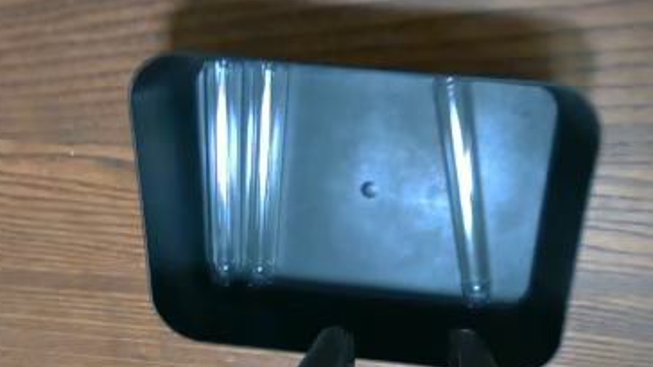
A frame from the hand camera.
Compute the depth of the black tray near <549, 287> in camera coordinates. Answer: About 25.9 cm.
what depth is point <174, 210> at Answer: It's about 27.7 cm away.
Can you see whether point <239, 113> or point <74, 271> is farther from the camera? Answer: Point <74, 271> is deeper.
